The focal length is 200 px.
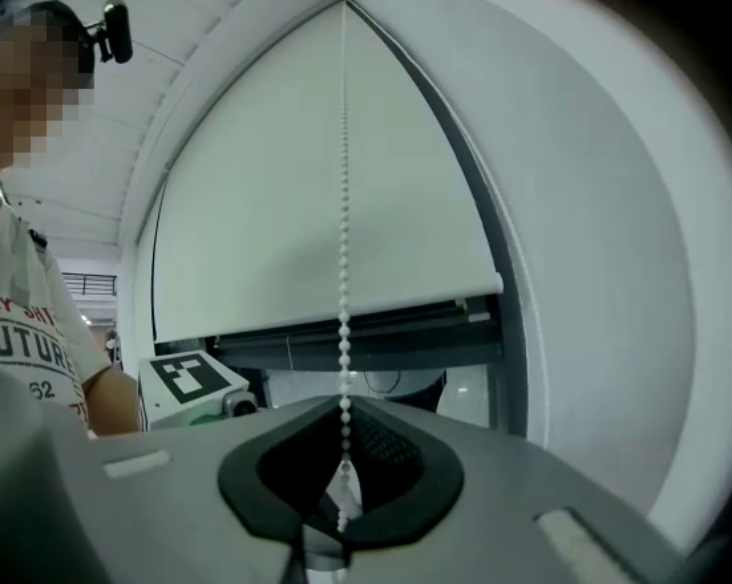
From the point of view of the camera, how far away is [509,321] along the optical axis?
26.9cm

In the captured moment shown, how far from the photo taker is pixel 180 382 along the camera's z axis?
0.336ft

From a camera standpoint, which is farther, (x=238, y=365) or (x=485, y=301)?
(x=238, y=365)

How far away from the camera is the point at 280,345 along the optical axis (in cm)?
48.4

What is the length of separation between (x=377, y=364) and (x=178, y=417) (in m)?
0.335

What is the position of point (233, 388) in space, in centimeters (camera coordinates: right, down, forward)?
(-10.5, 7.7, 13.2)

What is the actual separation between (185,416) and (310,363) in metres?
0.373

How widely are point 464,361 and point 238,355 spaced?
25.57 inches

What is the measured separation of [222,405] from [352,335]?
292 mm

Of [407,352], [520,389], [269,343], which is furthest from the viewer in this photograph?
[269,343]

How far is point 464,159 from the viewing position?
0.955 ft

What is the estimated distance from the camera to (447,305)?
32.4cm

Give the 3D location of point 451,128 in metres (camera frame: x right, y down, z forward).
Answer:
(0.157, -0.296, 0.297)

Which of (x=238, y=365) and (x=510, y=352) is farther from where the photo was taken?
(x=238, y=365)

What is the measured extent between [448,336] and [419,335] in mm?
50

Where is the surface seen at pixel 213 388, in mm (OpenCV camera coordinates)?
(-115, 73, 119)

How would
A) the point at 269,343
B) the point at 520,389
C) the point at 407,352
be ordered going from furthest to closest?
the point at 269,343
the point at 407,352
the point at 520,389

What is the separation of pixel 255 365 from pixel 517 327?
64.6 cm

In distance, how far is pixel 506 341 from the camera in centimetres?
27.6

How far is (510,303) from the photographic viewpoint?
26.5cm

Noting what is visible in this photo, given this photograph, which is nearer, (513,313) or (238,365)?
(513,313)

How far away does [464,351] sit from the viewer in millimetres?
316

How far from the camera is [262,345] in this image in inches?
20.31
